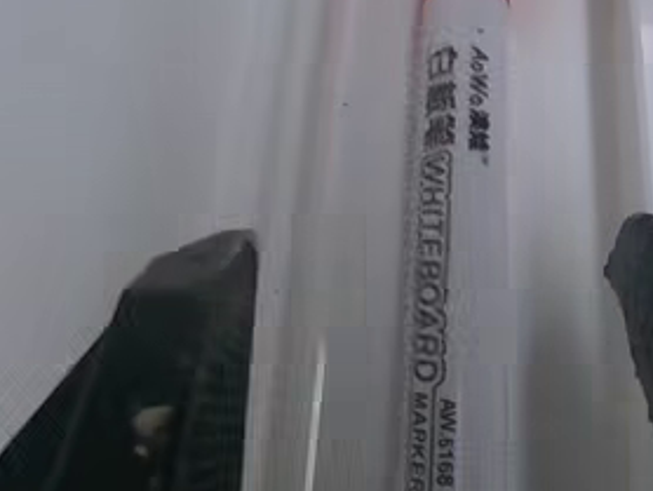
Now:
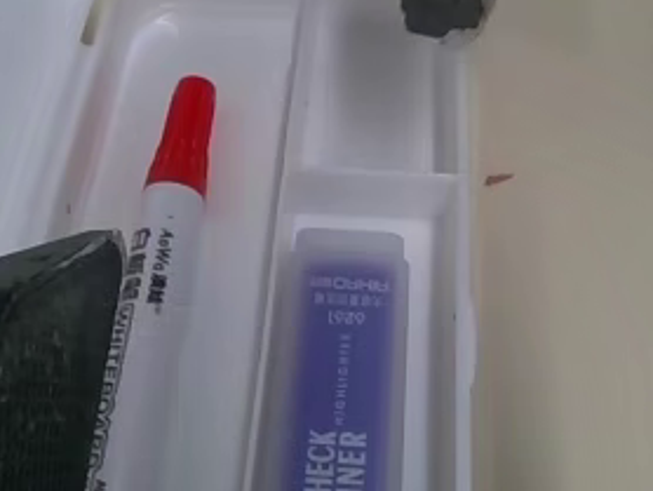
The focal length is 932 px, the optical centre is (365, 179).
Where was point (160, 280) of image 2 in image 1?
[481, 118]
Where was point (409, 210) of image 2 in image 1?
out of view
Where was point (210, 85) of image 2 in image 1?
out of view
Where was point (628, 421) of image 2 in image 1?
out of view
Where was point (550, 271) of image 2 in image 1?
out of view
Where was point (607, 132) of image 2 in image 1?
out of view
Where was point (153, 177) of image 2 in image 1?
out of view
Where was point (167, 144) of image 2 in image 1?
out of view
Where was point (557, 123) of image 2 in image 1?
out of view
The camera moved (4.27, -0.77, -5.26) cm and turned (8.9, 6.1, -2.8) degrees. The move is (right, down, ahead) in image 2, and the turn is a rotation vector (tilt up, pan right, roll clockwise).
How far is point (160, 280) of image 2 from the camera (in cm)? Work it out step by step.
Match in image 1: (481, 118)
Lens distortion: small
Corrected for the turn = (481, 118) rotated by (-8.9, -6.1, 2.8) degrees = (380, 266)
Disparity in x = 380 - 160 = 220 px
Pixels from centre = 380 - 365 = 15 px
Depth = (focal length * move right - pixels from centre * move ahead) / disparity = (932 * 4.27 - 15 * (-5.26)) / 220 = (3979.64 - (-78.9)) / 220 = 4058.54 / 220 = 18.4 cm
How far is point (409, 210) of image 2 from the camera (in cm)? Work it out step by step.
Match in image 1: out of view, so can't triangulate
Estimated depth: about 20.7 cm
